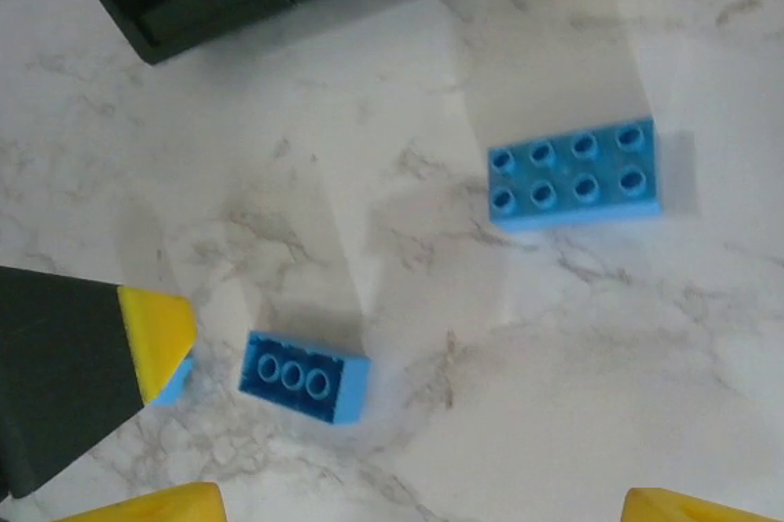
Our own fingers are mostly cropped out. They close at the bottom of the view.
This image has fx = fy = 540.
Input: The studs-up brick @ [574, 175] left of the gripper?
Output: No.
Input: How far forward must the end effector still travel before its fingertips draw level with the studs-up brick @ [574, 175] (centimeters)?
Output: 13.5 cm.
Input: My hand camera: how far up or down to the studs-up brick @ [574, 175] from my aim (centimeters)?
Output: 3.2 cm up.
